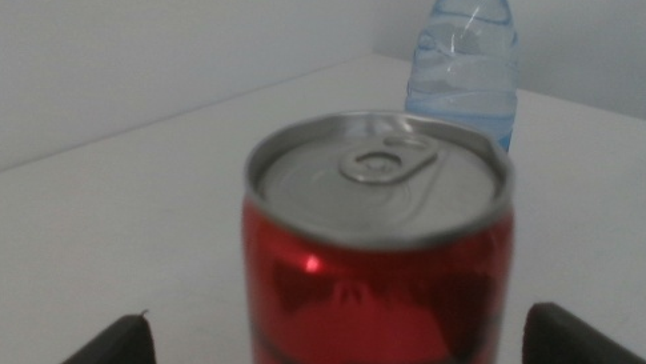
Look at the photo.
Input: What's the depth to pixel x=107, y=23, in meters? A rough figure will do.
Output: 0.47 m
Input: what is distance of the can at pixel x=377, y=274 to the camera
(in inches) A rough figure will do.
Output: 8 in
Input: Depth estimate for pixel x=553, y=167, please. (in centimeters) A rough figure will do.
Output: 44 cm
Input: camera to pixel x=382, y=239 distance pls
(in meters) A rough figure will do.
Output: 0.21 m
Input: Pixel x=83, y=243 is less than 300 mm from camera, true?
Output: No
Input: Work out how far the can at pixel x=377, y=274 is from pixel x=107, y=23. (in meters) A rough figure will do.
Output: 0.36 m
